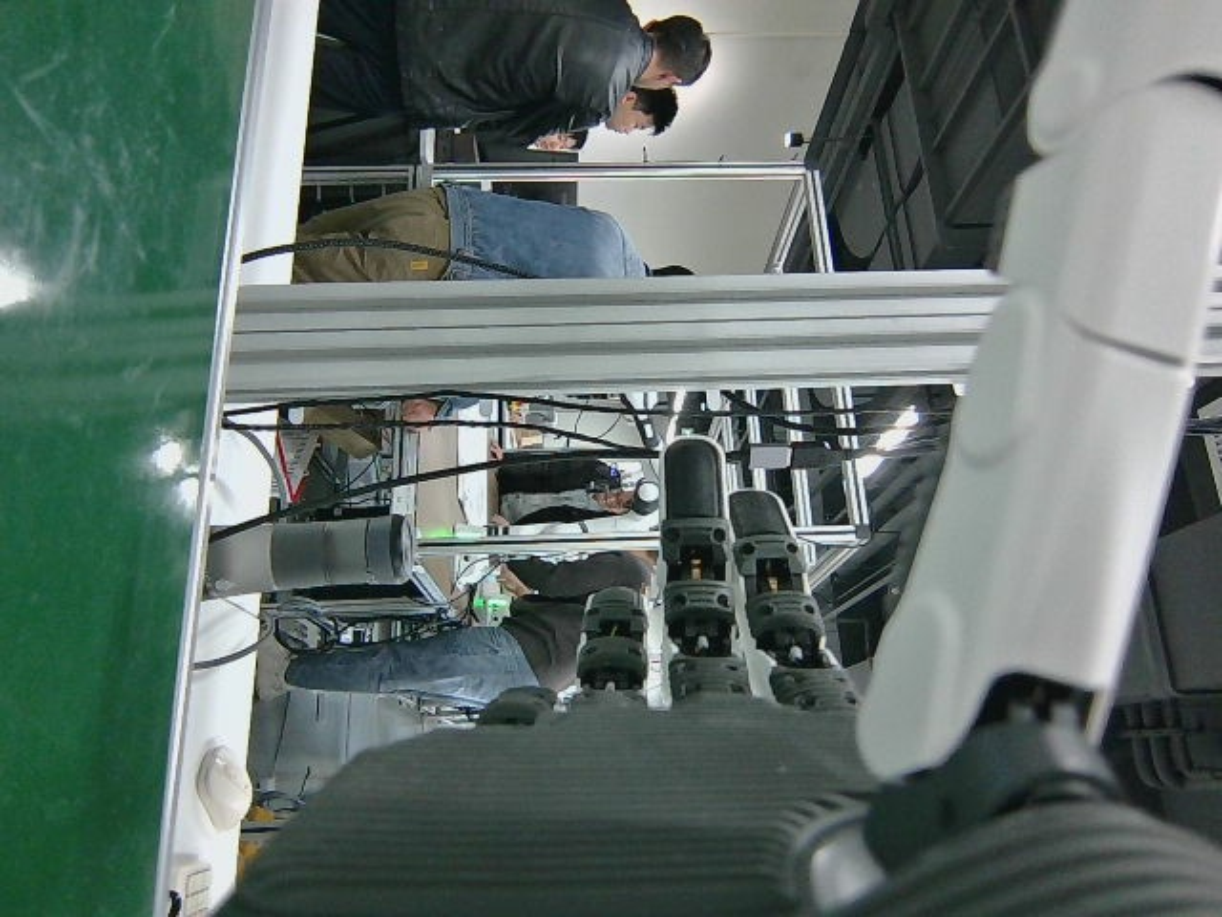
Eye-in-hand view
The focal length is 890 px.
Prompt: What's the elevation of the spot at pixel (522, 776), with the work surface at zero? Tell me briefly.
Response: Its height is 10.4 cm.

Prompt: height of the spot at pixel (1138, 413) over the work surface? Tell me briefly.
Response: Its height is 15.1 cm.

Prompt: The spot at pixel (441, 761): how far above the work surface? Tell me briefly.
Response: Its height is 9.6 cm.

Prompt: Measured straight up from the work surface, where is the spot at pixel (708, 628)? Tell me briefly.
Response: Its height is 15.0 cm.

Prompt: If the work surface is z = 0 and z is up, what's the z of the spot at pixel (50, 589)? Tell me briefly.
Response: It's 0.0 cm up.

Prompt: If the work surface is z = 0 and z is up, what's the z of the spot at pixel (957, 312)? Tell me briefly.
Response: It's 34.5 cm up.

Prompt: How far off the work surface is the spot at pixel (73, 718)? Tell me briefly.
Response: Its height is 0.0 cm.

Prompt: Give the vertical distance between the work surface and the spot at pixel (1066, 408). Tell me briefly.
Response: Its height is 14.6 cm.

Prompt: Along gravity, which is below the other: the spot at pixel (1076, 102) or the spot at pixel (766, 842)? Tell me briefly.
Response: The spot at pixel (766, 842) is lower.

